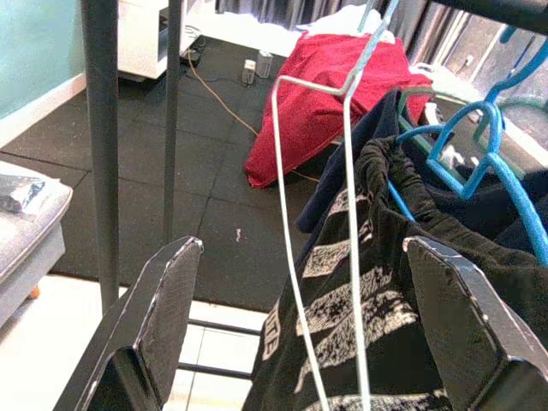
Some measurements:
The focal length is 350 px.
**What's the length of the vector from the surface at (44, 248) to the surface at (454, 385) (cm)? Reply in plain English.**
I'd say 87.5 cm.

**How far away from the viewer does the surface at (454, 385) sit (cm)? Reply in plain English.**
Maybe 8.2 cm.

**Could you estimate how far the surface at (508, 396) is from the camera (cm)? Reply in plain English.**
6.9 cm, roughly.

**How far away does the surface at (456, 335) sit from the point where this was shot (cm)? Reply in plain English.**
It's about 8.1 cm away.

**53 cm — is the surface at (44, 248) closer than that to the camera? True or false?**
false

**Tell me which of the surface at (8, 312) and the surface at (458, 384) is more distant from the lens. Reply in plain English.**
The surface at (8, 312) is further.

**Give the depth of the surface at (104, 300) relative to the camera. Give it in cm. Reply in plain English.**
Around 38.7 cm.

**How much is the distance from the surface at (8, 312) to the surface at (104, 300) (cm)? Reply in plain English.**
I get 49.8 cm.

